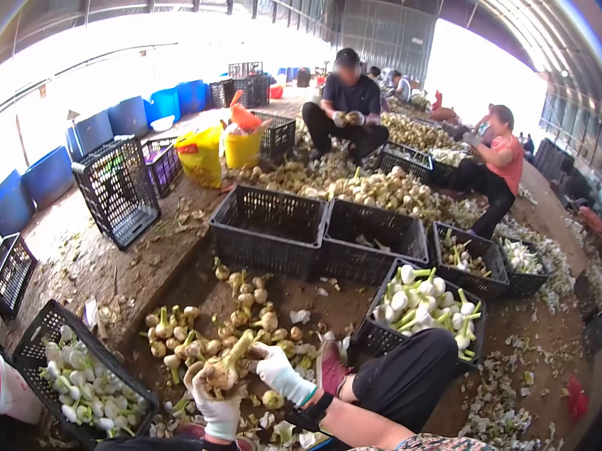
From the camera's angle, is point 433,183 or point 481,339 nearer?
point 481,339

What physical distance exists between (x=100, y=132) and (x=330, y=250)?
7.489ft

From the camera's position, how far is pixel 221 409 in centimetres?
28.0

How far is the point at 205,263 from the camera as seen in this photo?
38.50 inches

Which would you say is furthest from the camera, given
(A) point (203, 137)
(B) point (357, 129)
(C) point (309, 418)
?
(B) point (357, 129)

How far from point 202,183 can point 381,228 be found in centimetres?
99.0

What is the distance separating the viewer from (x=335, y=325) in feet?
2.703

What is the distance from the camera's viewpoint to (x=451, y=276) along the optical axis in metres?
0.828

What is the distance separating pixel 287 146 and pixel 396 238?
3.218 ft

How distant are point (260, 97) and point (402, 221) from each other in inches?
112.02

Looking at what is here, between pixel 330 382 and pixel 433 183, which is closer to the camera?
pixel 330 382

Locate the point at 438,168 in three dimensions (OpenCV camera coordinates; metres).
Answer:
(1.212, -0.508, 1.736)

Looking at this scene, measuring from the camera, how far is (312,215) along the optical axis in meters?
1.085

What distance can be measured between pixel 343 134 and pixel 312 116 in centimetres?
30.9

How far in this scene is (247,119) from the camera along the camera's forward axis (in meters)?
1.275

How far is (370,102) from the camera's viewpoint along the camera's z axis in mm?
1576

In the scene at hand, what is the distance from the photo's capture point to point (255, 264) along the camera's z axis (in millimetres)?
951

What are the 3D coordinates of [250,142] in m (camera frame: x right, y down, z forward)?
(-0.309, -0.525, 1.365)

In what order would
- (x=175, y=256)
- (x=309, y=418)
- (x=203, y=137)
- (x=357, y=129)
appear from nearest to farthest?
(x=309, y=418) → (x=175, y=256) → (x=203, y=137) → (x=357, y=129)

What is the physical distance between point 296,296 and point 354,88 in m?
1.555

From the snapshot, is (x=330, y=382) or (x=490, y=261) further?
(x=490, y=261)

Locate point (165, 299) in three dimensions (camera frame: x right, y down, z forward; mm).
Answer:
(-567, 303, 813)

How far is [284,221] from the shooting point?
1.143 m
